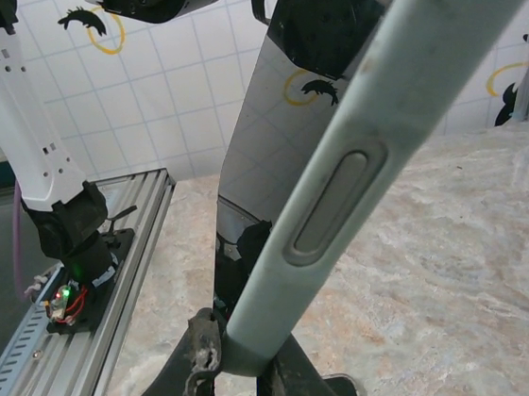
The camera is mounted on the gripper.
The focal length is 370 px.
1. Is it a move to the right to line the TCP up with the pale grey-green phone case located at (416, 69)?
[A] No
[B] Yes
[B]
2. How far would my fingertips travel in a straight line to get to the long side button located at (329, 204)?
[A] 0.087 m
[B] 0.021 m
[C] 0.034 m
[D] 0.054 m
[D]
